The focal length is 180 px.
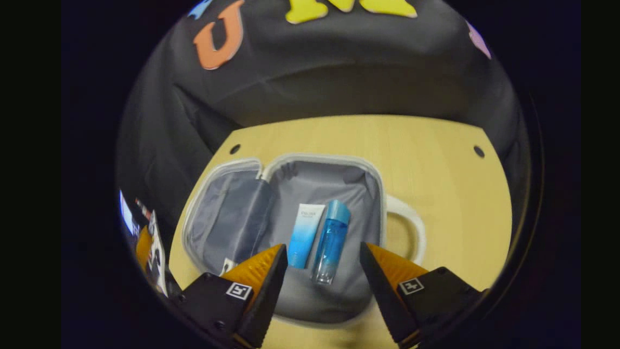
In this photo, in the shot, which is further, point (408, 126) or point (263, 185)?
point (408, 126)

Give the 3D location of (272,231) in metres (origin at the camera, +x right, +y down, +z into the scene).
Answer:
(-0.070, 0.116, 0.304)

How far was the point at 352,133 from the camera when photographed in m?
0.479

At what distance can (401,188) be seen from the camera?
0.324m

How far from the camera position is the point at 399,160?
0.373m

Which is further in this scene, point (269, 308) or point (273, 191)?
point (273, 191)

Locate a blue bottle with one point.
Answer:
(332,239)

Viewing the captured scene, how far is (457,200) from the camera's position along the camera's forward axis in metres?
0.264

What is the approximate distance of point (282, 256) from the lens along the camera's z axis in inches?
4.99

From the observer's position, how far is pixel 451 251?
209mm

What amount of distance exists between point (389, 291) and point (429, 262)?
234 millimetres

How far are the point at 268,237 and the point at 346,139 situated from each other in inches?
13.46

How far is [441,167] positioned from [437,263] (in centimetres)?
23.9

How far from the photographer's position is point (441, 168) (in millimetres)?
322

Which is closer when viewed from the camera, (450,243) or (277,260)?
(277,260)

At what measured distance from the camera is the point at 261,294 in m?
0.072

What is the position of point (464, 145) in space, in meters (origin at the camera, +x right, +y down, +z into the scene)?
(0.409, -0.097, 0.335)

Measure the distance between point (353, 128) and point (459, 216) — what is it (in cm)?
38.5

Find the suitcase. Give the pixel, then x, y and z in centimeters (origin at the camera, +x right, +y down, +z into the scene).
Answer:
[326,191], at (3.1, 3.4, 32.6)
